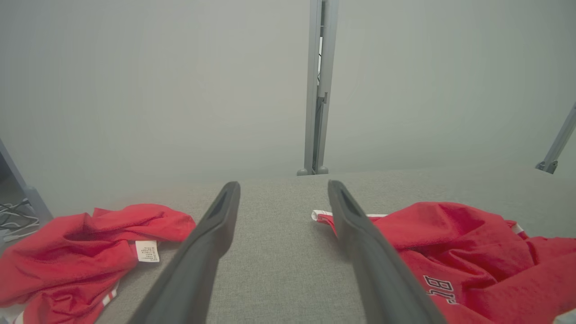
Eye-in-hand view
1. Relative to the camera, is pixel [443, 84] nearer than pixel [82, 296]?
[a] Yes
[b] No
[b]
2. At what distance from the camera does pixel [463, 240] appear?
[a] 231.1 cm
[b] 108.6 cm
[c] 24.0 cm
[d] 51.1 cm
[c]
3. Of pixel [448, 257] and pixel [415, 200], which one is farther from the camera?
[a] pixel [448, 257]
[b] pixel [415, 200]
[b]
4. Give me the direct distance from pixel [463, 240] to pixel [443, 84].
[a] 42.5 cm
[b] 103.8 cm
[c] 66.4 cm
[c]
5. Is pixel [138, 12] nearer the camera than pixel [236, 273], or is it the reverse?
[a] pixel [236, 273]
[b] pixel [138, 12]
[a]
6. how far between pixel [448, 257] and pixel [138, 12]
[a] 293.9 cm
[b] 80.2 cm
[c] 123.6 cm
[d] 190.6 cm
[b]
7. Let me check the distance from pixel [236, 273] to pixel [82, 296].
[a] 16.3 cm
[b] 33.2 cm
[a]
